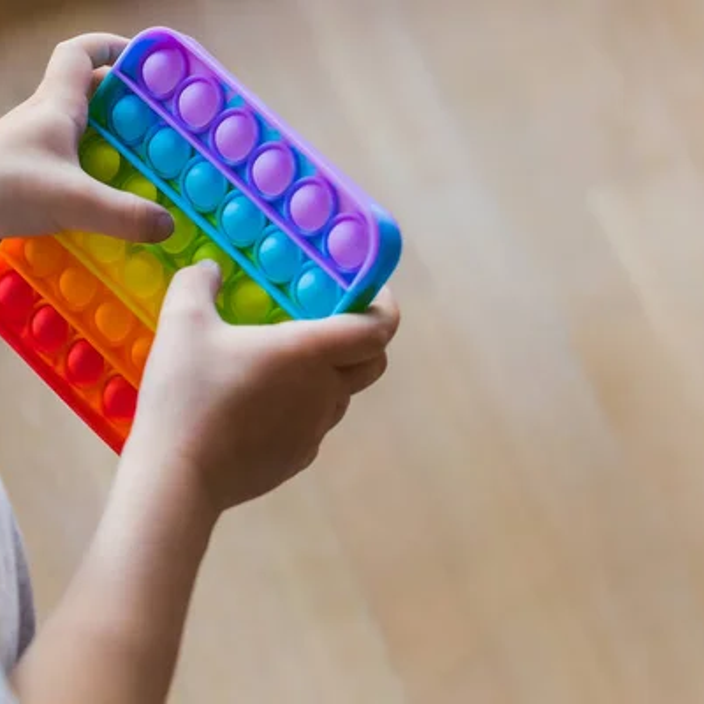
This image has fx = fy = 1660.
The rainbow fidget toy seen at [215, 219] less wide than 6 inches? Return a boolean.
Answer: True
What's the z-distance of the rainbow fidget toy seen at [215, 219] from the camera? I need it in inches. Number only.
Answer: 20.9
